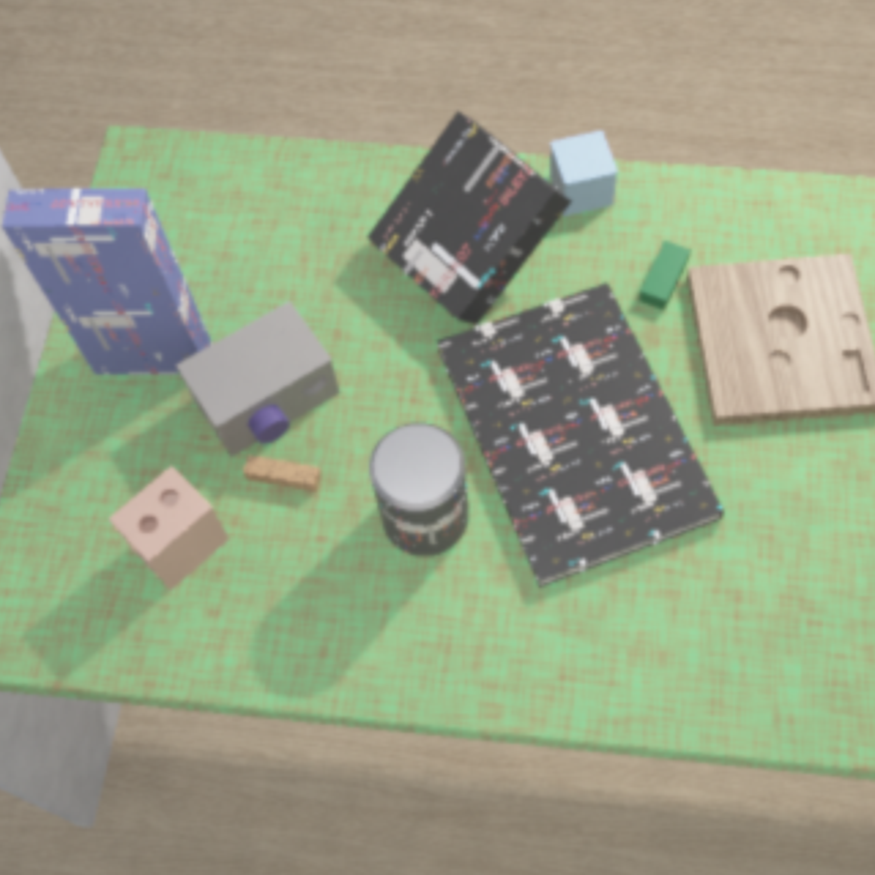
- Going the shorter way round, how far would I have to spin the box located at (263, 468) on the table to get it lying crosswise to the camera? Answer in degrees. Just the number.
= 12
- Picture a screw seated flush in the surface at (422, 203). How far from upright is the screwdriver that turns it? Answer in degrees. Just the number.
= 32
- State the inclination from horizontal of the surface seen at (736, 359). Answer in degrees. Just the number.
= 0
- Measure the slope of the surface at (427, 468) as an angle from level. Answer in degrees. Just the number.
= 0
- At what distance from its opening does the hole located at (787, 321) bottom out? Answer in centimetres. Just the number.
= 1.1
